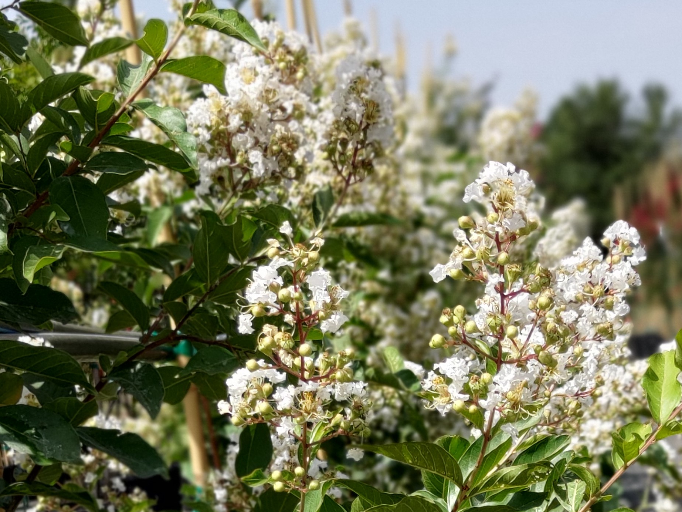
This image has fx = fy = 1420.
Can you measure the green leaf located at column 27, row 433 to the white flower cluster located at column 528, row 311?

About 0.348 metres.

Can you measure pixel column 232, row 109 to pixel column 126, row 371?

About 0.271 metres.

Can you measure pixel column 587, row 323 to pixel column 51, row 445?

About 0.369 metres.

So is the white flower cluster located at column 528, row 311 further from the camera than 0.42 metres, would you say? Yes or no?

Yes.

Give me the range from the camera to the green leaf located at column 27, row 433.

About 0.965 metres.

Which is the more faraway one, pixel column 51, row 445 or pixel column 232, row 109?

Pixel column 232, row 109.

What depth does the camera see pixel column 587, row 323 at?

About 0.942 metres.

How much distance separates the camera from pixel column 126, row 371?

About 1.068 metres.

